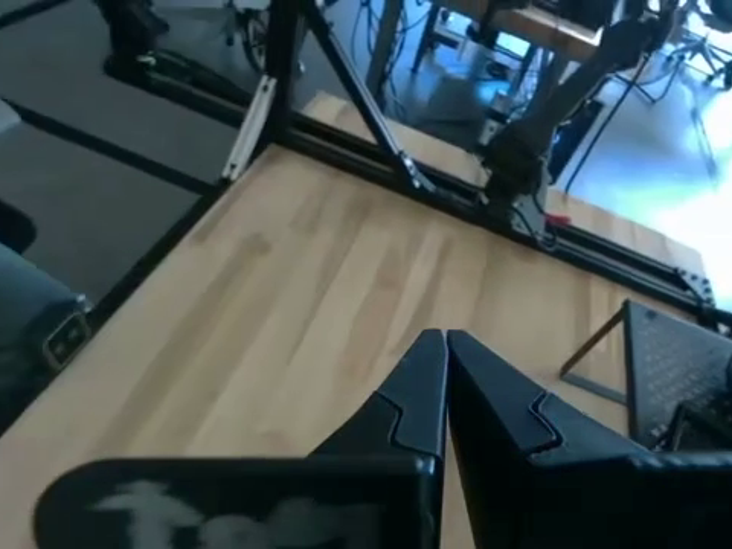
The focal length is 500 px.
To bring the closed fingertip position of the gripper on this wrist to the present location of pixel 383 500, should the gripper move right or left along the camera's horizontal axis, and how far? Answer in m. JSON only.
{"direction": "left", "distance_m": 0.019}

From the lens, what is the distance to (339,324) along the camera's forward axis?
58.9 centimetres

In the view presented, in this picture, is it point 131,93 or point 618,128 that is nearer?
point 131,93

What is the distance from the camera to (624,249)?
0.786 m

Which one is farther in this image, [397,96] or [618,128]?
[618,128]

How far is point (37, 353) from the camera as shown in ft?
1.485

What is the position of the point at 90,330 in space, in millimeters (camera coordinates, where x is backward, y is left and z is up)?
(-510, 268, -54)

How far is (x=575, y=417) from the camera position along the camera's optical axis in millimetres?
65

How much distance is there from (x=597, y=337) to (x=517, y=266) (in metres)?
0.203

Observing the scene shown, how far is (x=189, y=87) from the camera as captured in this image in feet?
2.640

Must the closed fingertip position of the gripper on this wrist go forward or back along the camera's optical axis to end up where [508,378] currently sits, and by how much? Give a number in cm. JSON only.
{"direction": "back", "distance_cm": 2.9}

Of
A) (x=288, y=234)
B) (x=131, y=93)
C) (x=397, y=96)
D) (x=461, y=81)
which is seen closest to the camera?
(x=288, y=234)

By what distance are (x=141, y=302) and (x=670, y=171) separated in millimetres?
3071

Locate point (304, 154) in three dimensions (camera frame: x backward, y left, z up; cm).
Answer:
(-78.3, 9.4, 18.6)

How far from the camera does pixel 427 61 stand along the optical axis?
2.693 metres

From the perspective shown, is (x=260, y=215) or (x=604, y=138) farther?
(x=604, y=138)

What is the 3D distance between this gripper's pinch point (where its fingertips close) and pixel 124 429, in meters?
0.446

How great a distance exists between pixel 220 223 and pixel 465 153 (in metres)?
0.457

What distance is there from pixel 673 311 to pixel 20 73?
239.3 centimetres

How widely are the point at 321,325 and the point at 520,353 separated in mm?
254

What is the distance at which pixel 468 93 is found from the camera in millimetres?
2553

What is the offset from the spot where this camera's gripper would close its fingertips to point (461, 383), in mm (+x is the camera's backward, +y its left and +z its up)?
(23, 3, -1)

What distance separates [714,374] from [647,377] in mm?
84

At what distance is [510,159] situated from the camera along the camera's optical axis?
70.1 cm

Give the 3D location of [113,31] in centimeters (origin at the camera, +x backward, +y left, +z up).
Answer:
(-74.6, 36.4, 35.3)

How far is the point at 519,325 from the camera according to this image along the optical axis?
2.120 feet

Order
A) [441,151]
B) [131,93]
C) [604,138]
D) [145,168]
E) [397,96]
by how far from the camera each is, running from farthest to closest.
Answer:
[604,138], [397,96], [131,93], [145,168], [441,151]
